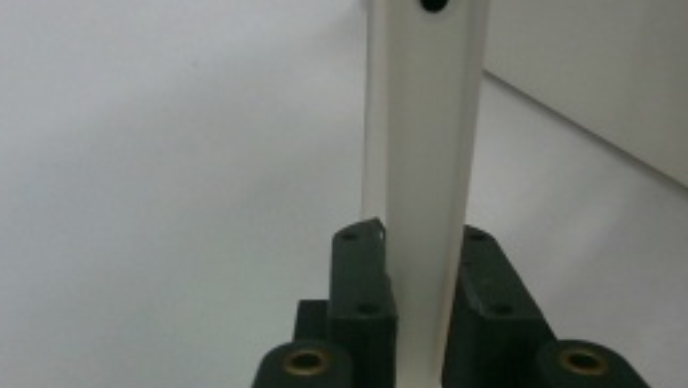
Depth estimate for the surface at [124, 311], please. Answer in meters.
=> 0.203 m from the camera.
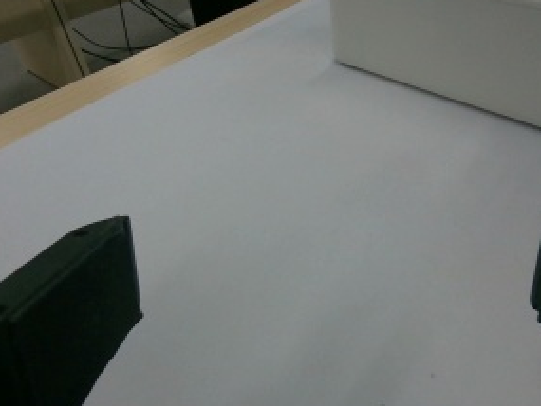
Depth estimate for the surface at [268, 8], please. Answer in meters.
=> 0.584 m from the camera.
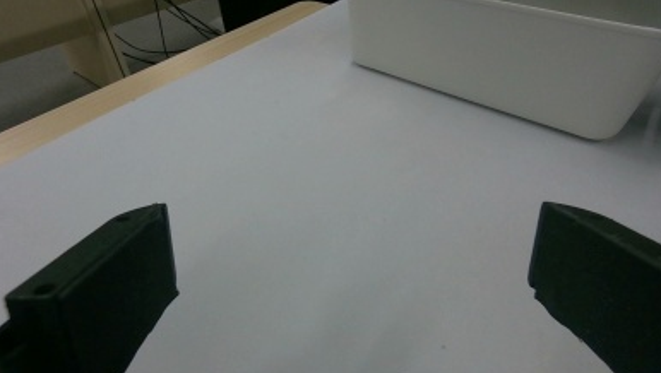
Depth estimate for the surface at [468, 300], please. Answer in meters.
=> 0.215 m from the camera.
